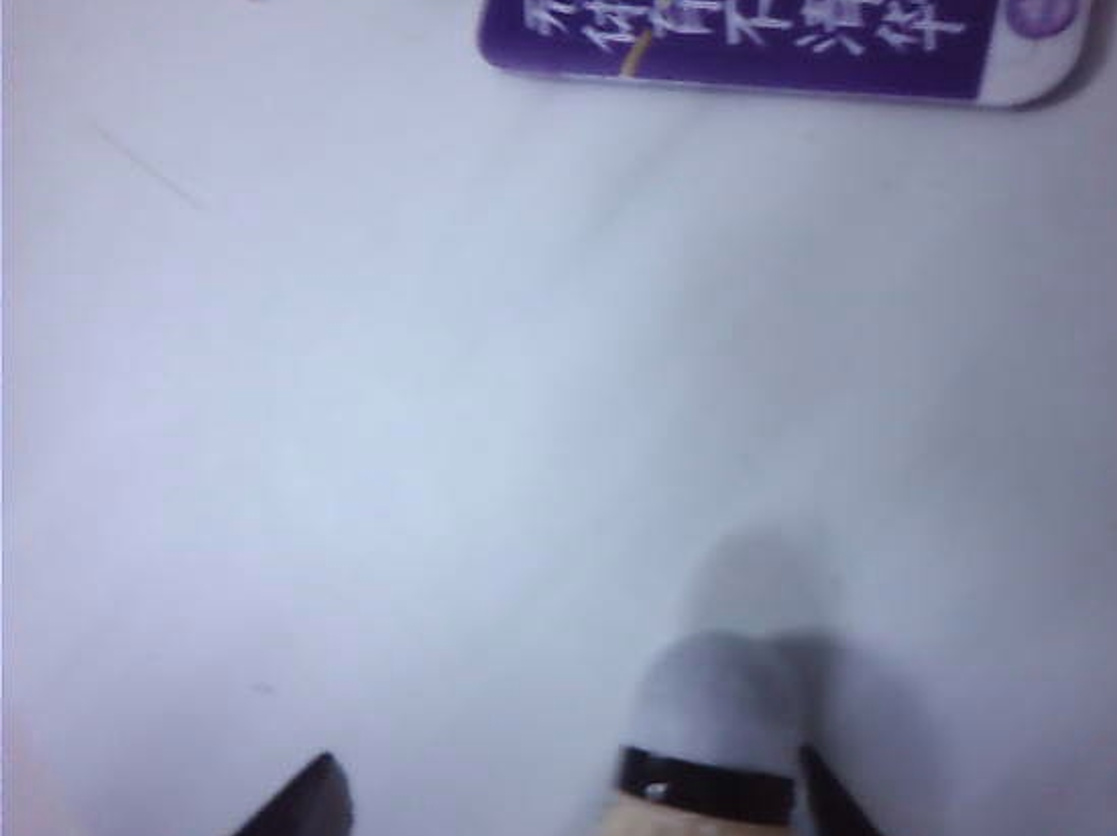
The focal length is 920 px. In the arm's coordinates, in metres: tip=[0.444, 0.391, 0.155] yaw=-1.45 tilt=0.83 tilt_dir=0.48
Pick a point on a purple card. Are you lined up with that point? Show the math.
Purple card: at (898, 7)
Spot straight below the gripper: (697, 722)
Gap right in the image ≈ 0.030 m
Gap up in the image ≈ 0.112 m
Image right, in the arm's axes = (cos(yaw), sin(yaw)) = (cos(-1.45), sin(-1.45)) = (0.121, -0.993)
Image up, in the arm's axes = (-sin(yaw), cos(yaw)) = (0.993, 0.121)
Move = gap right × image right + gap up × image up = 0.030 × (0.121, -0.993) + 0.112 × (0.993, 0.121) = (0.115, -0.016) m
Target = tip + move = (0.444, 0.391) + (0.115, -0.016) = (0.559, 0.375) m
Length of the move = √(0.115² + (-0.016)²) = 0.116 m
Lined up (within 0.02 m)? 0.116 ≥ 0.02, so no
